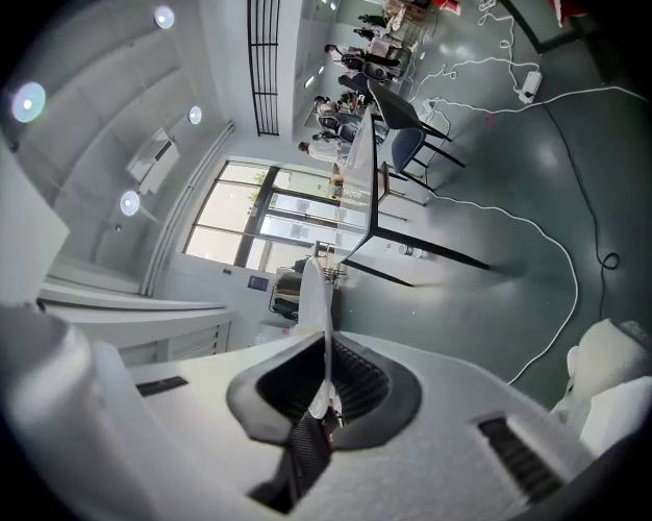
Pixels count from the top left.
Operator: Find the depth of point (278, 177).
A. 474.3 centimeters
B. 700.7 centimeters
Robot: A
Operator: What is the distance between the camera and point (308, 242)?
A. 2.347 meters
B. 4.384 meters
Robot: B
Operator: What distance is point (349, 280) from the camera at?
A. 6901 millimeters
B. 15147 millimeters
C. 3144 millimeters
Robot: C
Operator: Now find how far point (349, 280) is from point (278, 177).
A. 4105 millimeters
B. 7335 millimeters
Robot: A
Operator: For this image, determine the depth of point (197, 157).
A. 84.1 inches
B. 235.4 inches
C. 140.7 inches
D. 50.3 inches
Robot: C
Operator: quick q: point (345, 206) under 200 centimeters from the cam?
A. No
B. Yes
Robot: B
